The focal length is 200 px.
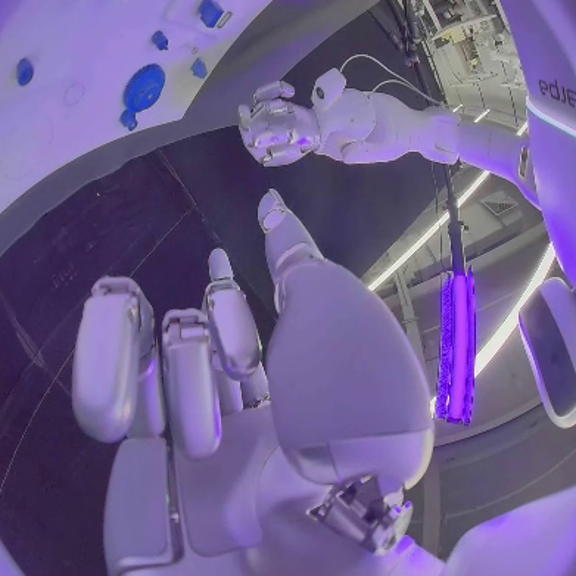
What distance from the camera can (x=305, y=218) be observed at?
1.122 m

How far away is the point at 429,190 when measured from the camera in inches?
46.91

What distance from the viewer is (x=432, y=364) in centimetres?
225.0

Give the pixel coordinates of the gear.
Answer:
(142, 87)

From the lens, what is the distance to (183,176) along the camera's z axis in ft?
2.696

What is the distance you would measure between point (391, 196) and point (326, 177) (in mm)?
482

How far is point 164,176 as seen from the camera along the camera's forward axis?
2.437 ft

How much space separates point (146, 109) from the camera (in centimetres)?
21.0

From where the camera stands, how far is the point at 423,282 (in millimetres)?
2884

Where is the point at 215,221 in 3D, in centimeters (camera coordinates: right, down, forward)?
(-38.2, -28.4, 99.5)

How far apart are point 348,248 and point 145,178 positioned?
1192mm

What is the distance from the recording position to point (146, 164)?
65.9 centimetres

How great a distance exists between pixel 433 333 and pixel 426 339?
0.126 m

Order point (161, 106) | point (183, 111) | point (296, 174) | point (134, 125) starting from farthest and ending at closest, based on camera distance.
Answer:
1. point (296, 174)
2. point (183, 111)
3. point (161, 106)
4. point (134, 125)

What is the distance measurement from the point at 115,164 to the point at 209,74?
215 millimetres

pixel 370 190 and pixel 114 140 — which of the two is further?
pixel 370 190

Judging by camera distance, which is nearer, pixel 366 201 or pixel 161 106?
pixel 161 106

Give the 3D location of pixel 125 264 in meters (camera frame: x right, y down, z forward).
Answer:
(-0.617, -0.073, 0.604)
